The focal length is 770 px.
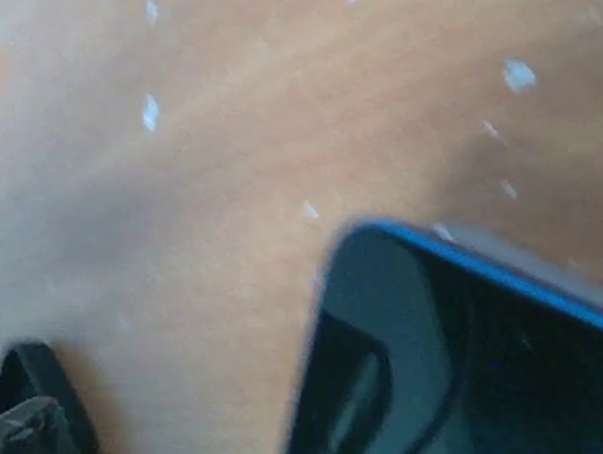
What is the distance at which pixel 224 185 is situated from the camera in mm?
223

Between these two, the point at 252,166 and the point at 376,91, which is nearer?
the point at 376,91

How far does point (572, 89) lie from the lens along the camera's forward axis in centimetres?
13.5

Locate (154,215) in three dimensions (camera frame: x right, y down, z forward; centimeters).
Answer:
(-4.7, -0.4, 25.4)

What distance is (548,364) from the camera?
0.110 m

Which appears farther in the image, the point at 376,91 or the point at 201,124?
the point at 201,124

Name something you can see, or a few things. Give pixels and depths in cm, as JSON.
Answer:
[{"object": "phone", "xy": [478, 439], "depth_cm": 11.9}]

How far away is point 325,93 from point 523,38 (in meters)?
0.060

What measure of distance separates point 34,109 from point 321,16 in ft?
0.656

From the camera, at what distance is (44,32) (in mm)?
352

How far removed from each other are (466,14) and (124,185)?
0.503ft

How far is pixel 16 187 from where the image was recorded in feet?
1.179

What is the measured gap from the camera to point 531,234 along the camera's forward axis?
139 mm

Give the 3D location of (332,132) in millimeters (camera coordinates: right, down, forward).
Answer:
(8, -23, 187)

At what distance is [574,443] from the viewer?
0.107 meters

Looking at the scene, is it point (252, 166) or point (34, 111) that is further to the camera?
point (34, 111)

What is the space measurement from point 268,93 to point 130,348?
101 mm

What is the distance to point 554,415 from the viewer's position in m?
0.109
